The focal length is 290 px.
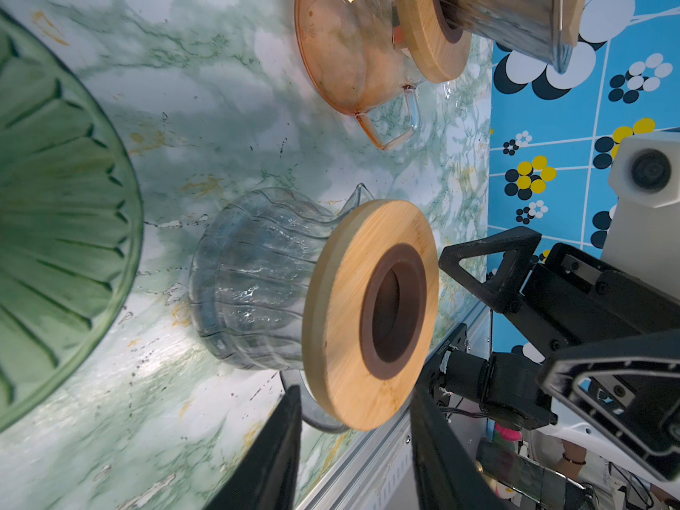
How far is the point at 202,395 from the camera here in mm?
186

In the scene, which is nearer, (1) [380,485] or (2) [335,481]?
(2) [335,481]

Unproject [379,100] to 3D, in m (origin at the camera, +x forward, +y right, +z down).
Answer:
(0.213, 0.031, -0.112)

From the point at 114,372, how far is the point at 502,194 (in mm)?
722

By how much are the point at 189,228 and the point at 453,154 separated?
0.41 metres

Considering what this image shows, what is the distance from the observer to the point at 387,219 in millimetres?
123

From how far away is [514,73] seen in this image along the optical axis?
0.58 metres

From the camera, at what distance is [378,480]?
1.179 feet

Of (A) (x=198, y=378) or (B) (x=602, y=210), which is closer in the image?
(A) (x=198, y=378)

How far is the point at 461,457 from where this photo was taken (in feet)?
0.22

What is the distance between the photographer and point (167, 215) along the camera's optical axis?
158 millimetres

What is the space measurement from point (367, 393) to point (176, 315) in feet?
0.38

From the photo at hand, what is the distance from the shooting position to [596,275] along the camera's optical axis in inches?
7.08

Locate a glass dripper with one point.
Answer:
(516, 26)

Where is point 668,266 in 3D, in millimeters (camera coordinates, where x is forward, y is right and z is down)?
(144, 176, 6)

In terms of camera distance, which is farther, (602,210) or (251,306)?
(602,210)

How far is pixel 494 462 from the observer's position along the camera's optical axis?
697 mm

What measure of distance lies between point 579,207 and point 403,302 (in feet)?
2.04
